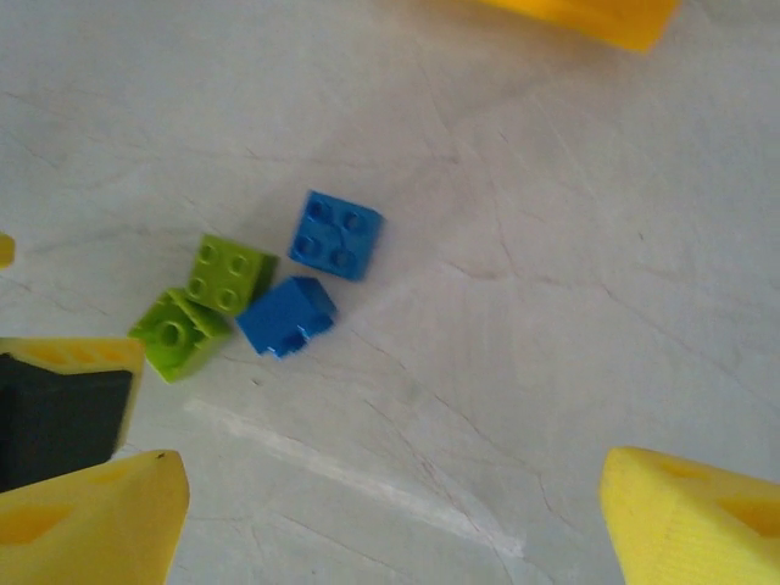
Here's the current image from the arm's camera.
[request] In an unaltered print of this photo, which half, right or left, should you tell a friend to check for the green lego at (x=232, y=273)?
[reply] Left
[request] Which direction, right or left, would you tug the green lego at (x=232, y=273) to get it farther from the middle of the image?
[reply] Left
